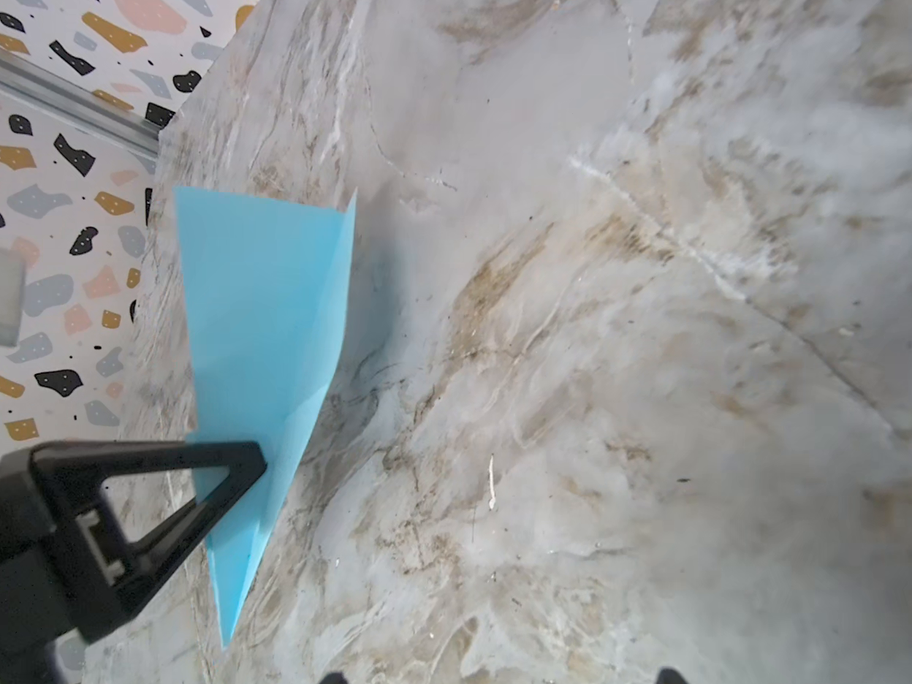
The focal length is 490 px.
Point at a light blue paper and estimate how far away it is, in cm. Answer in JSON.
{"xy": [264, 251], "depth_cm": 22.1}
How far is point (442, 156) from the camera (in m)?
0.236
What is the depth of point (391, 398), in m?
0.238
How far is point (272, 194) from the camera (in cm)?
36.9
